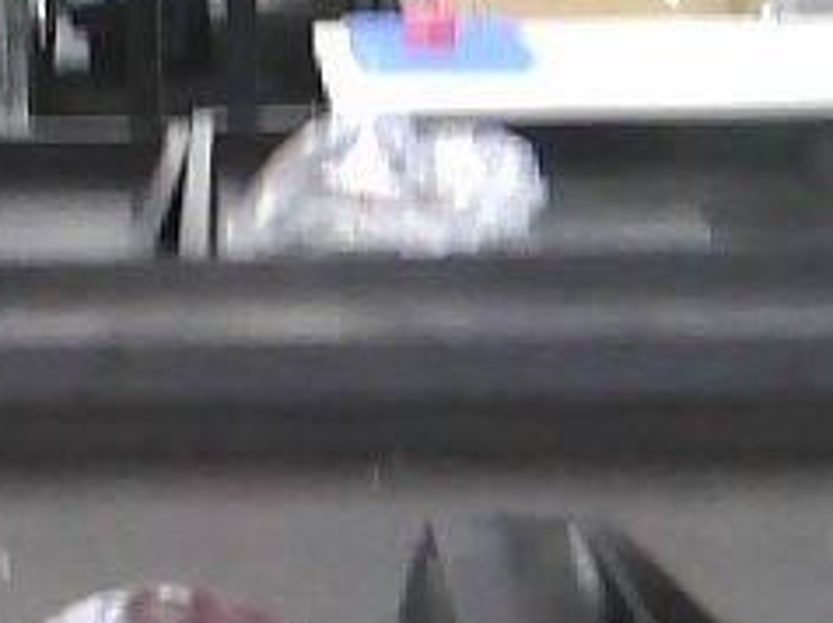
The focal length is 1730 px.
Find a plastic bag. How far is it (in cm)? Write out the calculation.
Pixel: (355, 183)
Opposite edges: (253, 185), (544, 185)
Span in pixels = 544 - 253 = 291 px
True span ≈ 25.9 cm
Distance from the camera = focal length · true span / span in pixels = 1730 · 25.9 / 291 = 154.0 cm
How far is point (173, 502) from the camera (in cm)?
91.2
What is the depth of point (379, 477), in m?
0.93
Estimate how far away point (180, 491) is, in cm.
92.5
